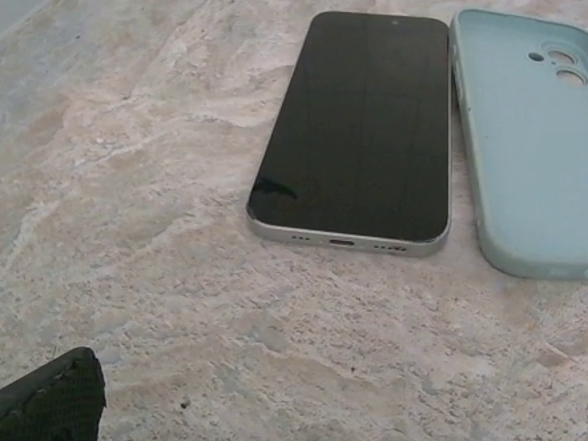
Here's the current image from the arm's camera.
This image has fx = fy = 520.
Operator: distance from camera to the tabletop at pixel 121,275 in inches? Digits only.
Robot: 6.9
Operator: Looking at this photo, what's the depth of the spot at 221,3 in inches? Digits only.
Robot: 11.9
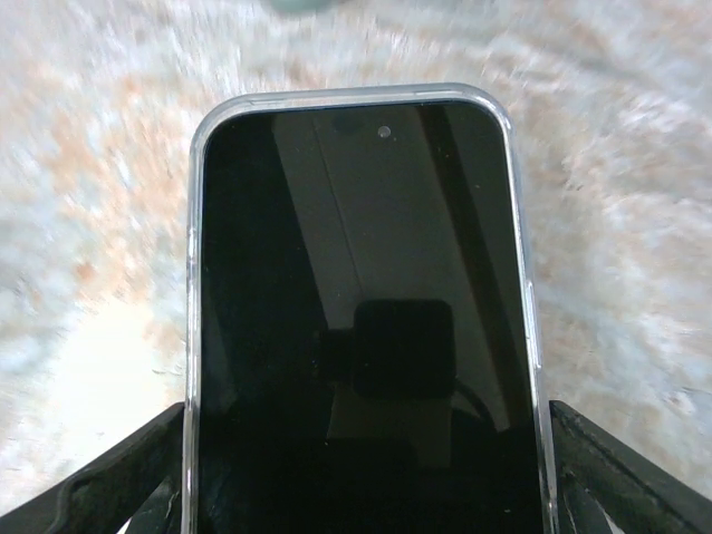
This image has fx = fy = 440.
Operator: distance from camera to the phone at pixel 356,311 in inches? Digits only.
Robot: 3.6
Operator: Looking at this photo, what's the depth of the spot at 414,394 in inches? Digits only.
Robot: 3.5
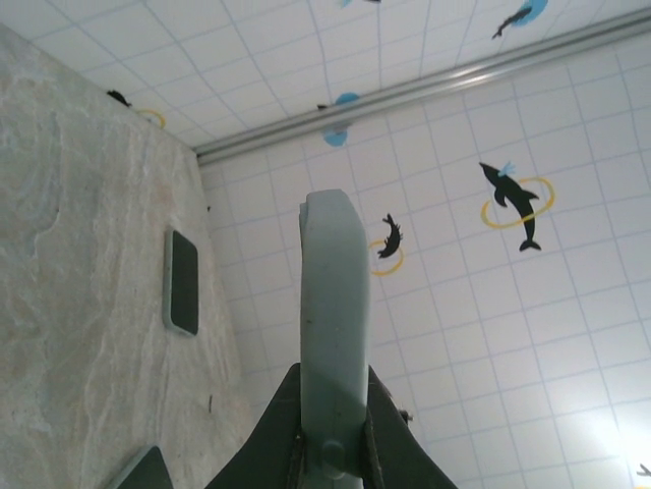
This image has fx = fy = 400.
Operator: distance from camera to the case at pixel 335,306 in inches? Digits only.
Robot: 2.7
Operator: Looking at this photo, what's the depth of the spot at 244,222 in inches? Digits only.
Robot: 31.8
